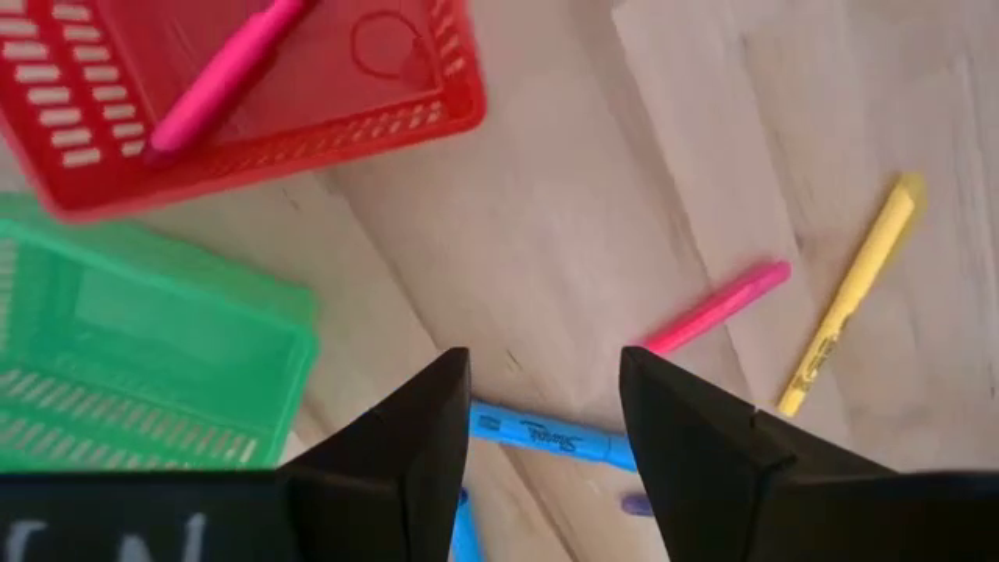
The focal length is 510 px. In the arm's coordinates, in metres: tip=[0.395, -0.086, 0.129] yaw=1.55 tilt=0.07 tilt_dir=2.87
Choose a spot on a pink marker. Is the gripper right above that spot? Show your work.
Pink marker: pixel (219, 81)
Where the gripper would land: (521, 245)
Gap right in the image ≈ -0.118 m
Gap up in the image ≈ 0.071 m
Image right, in the arm's axes = (cos(yaw), sin(yaw)) = (cos(1.55), sin(1.55)) = (0.021, 1.000)
Image up, in the arm's axes = (-sin(yaw), cos(yaw)) = (-1.000, 0.021)
Move = gap right × image right + gap up × image up = -0.118 × (0.021, 1.000) + 0.071 × (-1.000, 0.021) = (-0.073, -0.117) m
Target = tip + move = (0.395, -0.086) + (-0.073, -0.117) = (0.322, -0.203) m
Length of the move = √((-0.073)² + (-0.117)²) = 0.138 m
Lined up (within 0.02 m)? 0.138 ≥ 0.02, so no
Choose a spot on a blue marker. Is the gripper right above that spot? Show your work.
Blue marker: pixel (545, 442)
Where the gripper would land: (521, 245)
Gap right in the image ≈ 0.012 m
Gap up in the image ≈ -0.104 m
Image right, in the arm's axes = (cos(yaw), sin(yaw)) = (cos(1.55), sin(1.55)) = (0.021, 1.000)
Image up, in the arm's axes = (-sin(yaw), cos(yaw)) = (-1.000, 0.021)
Move = gap right × image right + gap up × image up = 0.012 × (0.021, 1.000) + (-0.104) × (-1.000, 0.021) = (0.104, 0.010) m
Target = tip + move = (0.395, -0.086) + (0.104, 0.010) = (0.499, -0.076) m
Length of the move = √(0.104² + 0.010²) = 0.104 m
Lined up (within 0.02 m)? 0.104 ≥ 0.02, so no
